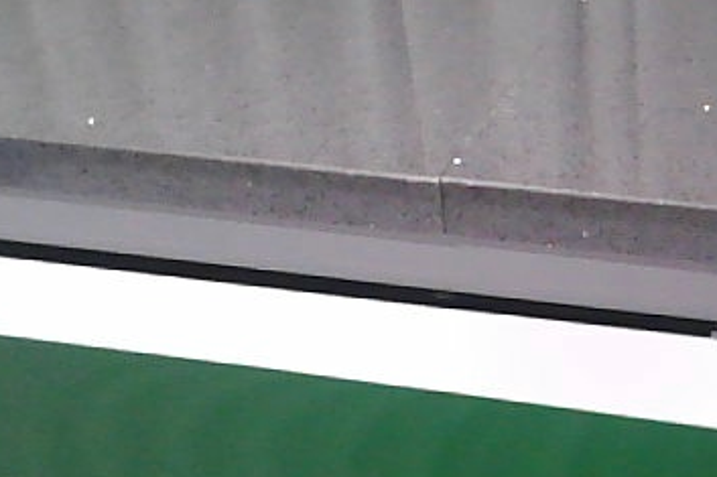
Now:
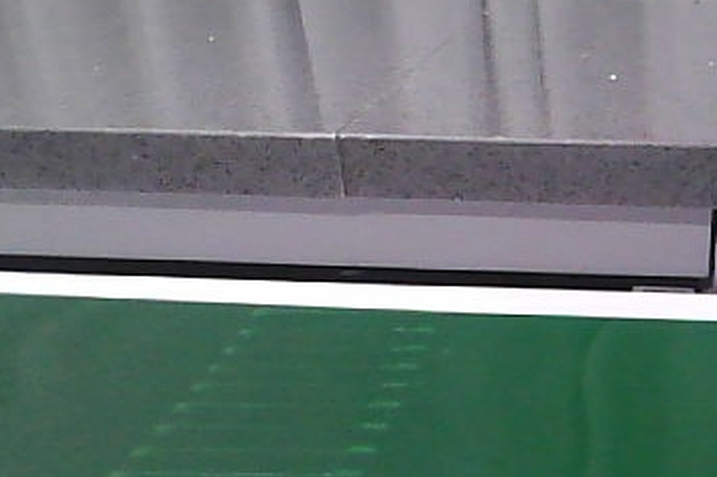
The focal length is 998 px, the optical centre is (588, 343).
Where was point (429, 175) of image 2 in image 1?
[524, 222]
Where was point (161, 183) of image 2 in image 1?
[272, 209]
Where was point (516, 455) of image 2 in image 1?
out of view
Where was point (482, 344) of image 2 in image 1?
[572, 448]
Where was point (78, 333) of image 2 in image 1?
[208, 405]
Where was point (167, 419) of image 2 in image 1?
out of view
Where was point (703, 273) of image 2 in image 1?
out of view
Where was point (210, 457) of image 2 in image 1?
out of view
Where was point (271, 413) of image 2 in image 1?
out of view
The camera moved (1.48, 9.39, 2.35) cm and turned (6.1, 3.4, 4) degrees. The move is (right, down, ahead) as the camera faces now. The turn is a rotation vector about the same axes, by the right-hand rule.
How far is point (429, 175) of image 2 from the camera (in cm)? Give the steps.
In image 1: (524, 222)
Lens distortion: small
Corrected for the turn = (524, 222) rotated by (-6.1, -3.4, -4) degrees = (460, 335)
Parallax in y = 335 - 175 = 160 px
Pixels from centre = 335 - 343 = -8 px
Depth = (focal length * move down - pixels from centre * move ahead) / parallax = (998 * 9.39 - (-8) * 2.35) / 160 = (9371.22 - (-18.8)) / 160 = 9390.02 / 160 = 58.7 cm
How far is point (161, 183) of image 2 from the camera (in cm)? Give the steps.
In image 1: (272, 209)
Lens distortion: small
Corrected for the turn = (272, 209) rotated by (-6.1, -3.4, -4) degrees = (203, 339)
Parallax in y = 339 - 183 = 156 px
Pixels from centre = 339 - 343 = -4 px
Depth = (focal length * move down - pixels from centre * move ahead) / parallax = (998 * 9.39 - (-4) * 2.35) / 156 = (9371.22 - (-9.4)) / 156 = 9380.62 / 156 = 60.1 cm
